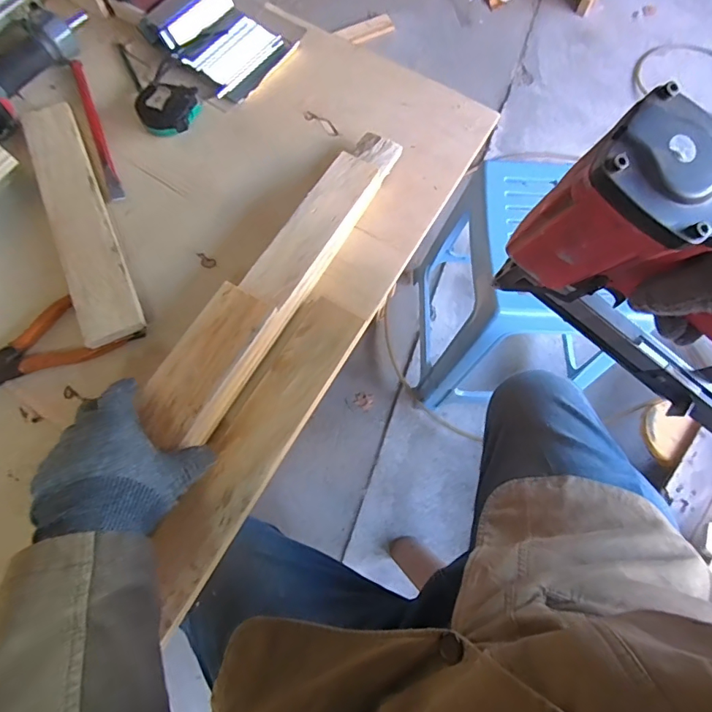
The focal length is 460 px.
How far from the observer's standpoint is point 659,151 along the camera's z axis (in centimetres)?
25.5

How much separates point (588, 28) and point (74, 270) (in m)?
1.74

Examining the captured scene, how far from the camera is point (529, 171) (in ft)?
2.59

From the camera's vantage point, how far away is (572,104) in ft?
4.64

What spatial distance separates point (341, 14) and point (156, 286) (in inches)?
55.91

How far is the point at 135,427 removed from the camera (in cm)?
37.1

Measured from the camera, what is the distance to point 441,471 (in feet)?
3.47

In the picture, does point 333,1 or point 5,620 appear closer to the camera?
point 5,620

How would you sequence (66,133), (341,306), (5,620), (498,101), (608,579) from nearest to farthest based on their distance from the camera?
1. (5,620)
2. (608,579)
3. (341,306)
4. (66,133)
5. (498,101)

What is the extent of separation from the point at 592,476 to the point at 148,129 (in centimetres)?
69.2

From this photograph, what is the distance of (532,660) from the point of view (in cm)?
23.3

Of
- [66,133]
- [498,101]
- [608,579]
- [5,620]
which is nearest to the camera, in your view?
[5,620]

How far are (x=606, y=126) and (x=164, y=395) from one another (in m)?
1.51

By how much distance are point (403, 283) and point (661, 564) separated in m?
0.89

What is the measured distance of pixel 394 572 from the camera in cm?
98.1

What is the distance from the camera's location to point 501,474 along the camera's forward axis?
59.6 cm

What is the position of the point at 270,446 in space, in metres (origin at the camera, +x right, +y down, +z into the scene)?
(-0.086, 0.091, 0.465)

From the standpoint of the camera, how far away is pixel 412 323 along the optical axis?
1179 millimetres

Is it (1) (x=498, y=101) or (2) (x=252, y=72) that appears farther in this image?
(1) (x=498, y=101)

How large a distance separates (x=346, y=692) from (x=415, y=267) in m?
0.99

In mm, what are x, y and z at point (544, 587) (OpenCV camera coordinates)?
(159, 196, 389)

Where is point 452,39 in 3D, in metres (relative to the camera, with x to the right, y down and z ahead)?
(0.316, -1.031, 1.503)

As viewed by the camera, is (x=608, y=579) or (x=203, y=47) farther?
(x=203, y=47)
